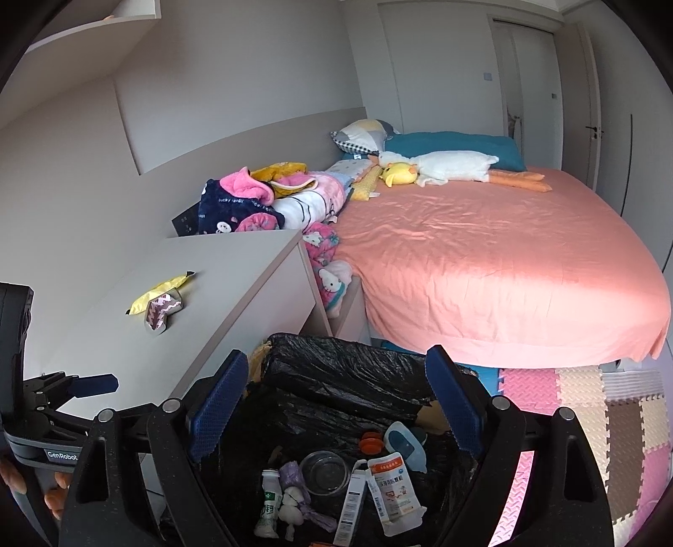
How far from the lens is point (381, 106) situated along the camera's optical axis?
2.280 meters

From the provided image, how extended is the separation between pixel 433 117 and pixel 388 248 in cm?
226.4

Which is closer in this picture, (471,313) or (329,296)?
(329,296)

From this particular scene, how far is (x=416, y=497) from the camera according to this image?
0.292m

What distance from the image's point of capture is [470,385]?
81 mm

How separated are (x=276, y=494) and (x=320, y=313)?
1.307 feet

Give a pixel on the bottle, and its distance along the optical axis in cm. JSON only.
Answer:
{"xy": [269, 501], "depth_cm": 29.9}

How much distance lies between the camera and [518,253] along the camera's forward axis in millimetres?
731

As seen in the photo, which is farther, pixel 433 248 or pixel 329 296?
pixel 433 248

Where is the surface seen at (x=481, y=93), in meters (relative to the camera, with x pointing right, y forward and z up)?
(1.508, 1.824, 1.980)

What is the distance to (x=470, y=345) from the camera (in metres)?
0.836

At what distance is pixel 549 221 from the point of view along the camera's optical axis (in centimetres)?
82.8

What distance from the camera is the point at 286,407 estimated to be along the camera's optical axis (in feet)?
1.335

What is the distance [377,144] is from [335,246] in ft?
3.887

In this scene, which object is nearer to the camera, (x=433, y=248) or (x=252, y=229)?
(x=252, y=229)

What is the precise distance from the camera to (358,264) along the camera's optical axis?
2.812 feet

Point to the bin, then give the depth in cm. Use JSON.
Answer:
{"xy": [337, 358], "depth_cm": 36.2}

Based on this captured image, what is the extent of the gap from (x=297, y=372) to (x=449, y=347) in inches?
26.78

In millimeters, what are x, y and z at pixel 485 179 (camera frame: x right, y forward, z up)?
(860, 1236, 605)
